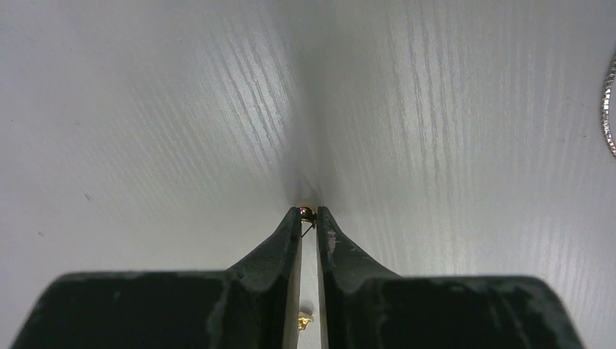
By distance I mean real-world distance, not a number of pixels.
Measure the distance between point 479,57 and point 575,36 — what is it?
0.107 feet

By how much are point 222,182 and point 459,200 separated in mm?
110

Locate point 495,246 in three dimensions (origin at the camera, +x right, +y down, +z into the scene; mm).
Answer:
(91, 36, 156)

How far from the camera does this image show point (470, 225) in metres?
0.151

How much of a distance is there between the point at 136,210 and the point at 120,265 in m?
0.043

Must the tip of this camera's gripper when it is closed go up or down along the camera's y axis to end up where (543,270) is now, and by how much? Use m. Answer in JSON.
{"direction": "down", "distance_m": 0.031}

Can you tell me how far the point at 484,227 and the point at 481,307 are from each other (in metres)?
0.137

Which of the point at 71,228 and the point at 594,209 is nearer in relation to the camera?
the point at 594,209

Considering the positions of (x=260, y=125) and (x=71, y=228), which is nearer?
(x=260, y=125)

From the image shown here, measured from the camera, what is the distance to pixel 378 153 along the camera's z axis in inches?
5.33

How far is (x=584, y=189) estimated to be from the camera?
0.455 ft

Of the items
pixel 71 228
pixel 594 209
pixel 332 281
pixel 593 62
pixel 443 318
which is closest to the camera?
pixel 443 318

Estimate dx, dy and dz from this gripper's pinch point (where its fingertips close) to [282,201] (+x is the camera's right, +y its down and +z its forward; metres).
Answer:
(-0.013, -0.006, 0.000)

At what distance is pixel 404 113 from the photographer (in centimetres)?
12.7

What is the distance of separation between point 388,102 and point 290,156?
0.047 m

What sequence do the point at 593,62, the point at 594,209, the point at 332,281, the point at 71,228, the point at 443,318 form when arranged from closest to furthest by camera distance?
the point at 443,318 < the point at 332,281 < the point at 593,62 < the point at 594,209 < the point at 71,228

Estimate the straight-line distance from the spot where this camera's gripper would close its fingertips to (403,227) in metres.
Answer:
0.047

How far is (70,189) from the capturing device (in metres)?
0.153

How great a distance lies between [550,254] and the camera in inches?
6.18

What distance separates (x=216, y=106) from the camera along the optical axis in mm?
129

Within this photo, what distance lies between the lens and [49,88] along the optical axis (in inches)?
5.07

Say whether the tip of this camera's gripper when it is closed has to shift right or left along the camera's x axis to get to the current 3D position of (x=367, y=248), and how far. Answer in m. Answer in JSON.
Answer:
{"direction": "right", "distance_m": 0.030}

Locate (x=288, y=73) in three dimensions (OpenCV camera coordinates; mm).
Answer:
(-10, -40, 121)

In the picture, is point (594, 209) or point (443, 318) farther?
point (594, 209)

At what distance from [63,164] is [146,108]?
0.055 metres

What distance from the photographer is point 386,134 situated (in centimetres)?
13.1

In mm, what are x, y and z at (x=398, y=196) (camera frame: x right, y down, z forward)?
(39, 10, 145)
